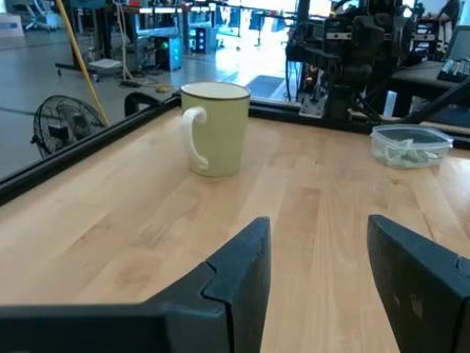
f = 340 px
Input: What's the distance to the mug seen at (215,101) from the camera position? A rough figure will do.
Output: 43 centimetres or so.
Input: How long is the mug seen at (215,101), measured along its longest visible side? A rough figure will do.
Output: I'd put the mug seen at (215,101) at 14 centimetres.
